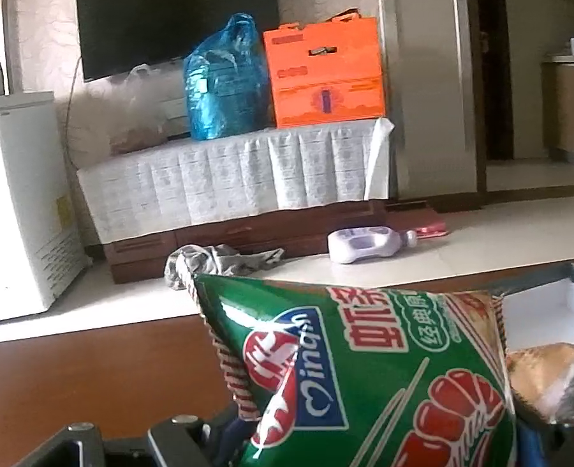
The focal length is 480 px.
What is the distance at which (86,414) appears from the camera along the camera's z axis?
0.30 metres

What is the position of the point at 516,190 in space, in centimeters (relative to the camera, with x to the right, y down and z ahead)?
(116.0, -24.4, 220.8)

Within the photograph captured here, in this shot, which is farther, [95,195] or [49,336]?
[95,195]

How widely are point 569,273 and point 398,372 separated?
0.28m

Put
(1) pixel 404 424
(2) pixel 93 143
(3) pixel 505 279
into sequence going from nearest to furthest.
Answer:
(1) pixel 404 424, (3) pixel 505 279, (2) pixel 93 143

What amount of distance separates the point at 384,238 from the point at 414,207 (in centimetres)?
45.5

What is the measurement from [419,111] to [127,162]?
1.21 metres

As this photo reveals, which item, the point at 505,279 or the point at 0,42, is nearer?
the point at 505,279

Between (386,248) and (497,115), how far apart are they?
6.286ft

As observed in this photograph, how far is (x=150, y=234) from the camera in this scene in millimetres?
1757

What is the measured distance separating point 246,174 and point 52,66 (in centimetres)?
113.7

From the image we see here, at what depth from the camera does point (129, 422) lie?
0.945ft

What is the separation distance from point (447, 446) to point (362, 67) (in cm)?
158.9

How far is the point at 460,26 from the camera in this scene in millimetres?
1814

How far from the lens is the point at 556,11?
2.66 m

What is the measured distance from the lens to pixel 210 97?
1649mm

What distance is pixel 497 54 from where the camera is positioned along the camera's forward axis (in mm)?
2801

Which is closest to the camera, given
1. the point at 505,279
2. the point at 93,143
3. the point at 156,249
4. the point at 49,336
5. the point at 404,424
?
the point at 404,424

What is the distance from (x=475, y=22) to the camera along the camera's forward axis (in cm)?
181.0

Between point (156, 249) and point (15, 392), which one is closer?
point (15, 392)

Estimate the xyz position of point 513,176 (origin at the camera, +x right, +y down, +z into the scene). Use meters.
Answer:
(1.288, -0.353, 2.491)

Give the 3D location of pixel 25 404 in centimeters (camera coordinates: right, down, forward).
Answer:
(-22.0, 12.9, 32.4)

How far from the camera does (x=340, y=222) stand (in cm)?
173.3
